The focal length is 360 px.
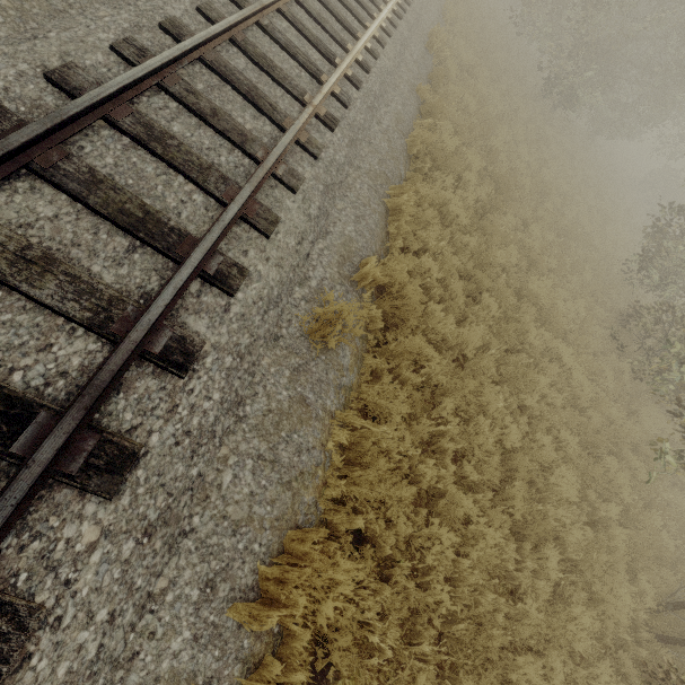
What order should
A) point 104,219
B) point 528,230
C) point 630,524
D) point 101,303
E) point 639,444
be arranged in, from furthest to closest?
point 528,230 > point 639,444 > point 630,524 > point 104,219 > point 101,303

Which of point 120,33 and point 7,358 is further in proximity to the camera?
point 120,33

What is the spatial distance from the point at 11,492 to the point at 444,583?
4.21 metres

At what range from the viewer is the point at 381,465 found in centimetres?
410

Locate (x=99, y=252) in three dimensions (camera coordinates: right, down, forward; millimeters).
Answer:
(-2068, -770, 3038)

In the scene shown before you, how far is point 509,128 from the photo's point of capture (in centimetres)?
1498

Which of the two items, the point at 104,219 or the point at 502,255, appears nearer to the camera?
the point at 104,219

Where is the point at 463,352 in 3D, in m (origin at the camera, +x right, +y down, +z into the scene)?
(2.14, 0.18, 6.44)

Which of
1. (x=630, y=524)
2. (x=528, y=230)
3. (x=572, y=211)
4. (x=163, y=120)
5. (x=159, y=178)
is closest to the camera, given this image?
(x=159, y=178)

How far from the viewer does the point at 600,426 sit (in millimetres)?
8636

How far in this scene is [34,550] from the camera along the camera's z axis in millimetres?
2157

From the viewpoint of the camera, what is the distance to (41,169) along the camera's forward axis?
9.71 feet

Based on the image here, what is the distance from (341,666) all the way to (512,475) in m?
3.66

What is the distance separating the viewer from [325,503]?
3.71 m

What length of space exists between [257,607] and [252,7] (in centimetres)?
786

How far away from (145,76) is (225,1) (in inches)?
124

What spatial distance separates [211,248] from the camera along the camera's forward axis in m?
3.62

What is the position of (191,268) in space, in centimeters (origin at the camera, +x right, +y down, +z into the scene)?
(-136, -67, 323)

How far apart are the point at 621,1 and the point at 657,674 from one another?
2414cm

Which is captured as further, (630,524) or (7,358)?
(630,524)

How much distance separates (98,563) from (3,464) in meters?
0.85

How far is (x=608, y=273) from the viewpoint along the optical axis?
48.1ft

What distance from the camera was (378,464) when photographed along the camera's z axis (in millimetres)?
4104
